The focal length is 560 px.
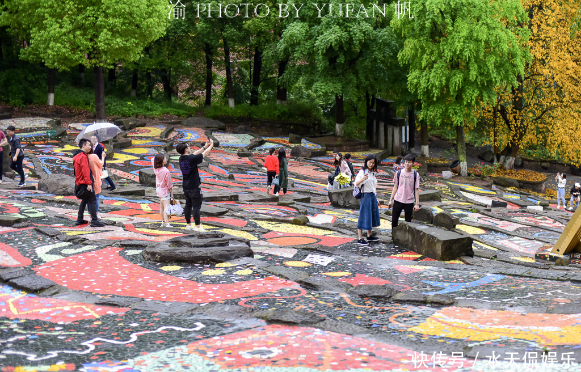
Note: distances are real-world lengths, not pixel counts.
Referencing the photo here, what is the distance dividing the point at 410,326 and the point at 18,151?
1374 centimetres

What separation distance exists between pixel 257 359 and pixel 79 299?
2943 mm

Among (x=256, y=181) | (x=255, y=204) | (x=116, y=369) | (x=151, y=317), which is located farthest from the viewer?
(x=256, y=181)

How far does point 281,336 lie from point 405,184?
5852 mm

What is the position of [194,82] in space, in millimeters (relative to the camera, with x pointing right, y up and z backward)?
(-6905, 7478, -40656)

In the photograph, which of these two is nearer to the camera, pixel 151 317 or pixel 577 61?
pixel 151 317

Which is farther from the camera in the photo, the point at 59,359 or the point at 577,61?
the point at 577,61

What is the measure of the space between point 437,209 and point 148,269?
1119cm

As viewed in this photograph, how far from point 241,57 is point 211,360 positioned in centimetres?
3577

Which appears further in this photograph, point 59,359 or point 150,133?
point 150,133

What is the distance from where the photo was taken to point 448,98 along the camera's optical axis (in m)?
26.8

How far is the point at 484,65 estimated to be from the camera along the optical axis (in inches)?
1020

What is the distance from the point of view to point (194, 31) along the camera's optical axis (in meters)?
35.3

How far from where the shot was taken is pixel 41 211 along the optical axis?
12500mm

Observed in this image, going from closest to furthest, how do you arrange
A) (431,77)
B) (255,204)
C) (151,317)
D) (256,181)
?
(151,317) < (255,204) < (256,181) < (431,77)

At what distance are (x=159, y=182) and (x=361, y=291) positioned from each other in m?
5.59

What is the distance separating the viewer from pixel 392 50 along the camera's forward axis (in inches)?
1200

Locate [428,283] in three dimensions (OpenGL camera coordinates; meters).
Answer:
(1.97, -1.39, -8.01)

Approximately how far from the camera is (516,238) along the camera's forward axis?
46.4 feet

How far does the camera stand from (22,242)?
9.74 metres

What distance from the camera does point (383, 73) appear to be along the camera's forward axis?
31219 mm

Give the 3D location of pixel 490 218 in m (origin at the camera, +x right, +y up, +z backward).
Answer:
(6.11, -0.98, -17.19)

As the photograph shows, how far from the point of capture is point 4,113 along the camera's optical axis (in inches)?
1203
